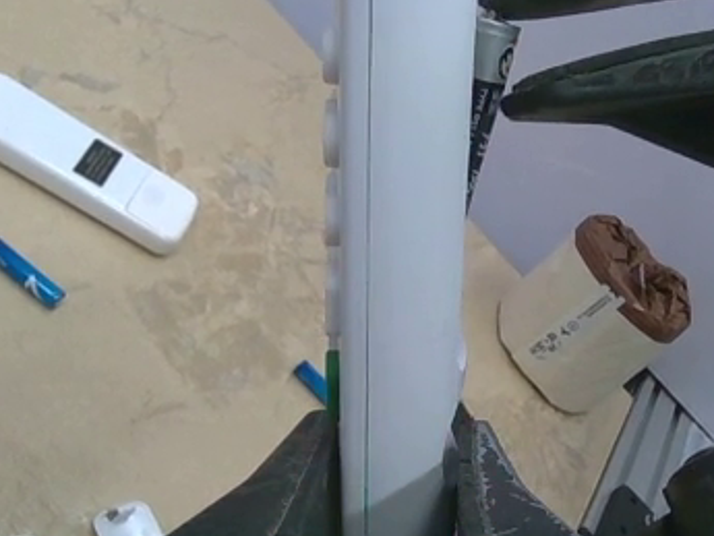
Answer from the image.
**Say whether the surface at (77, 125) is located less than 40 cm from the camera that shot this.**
No.

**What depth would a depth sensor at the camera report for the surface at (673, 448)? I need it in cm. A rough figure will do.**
70 cm.

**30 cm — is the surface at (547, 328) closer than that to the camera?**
No.

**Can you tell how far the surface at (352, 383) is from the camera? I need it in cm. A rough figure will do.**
12 cm.

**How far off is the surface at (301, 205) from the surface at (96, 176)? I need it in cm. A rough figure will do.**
17 cm.

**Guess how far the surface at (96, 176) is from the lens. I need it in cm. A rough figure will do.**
47 cm.

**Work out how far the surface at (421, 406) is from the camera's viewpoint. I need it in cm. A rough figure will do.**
12 cm.

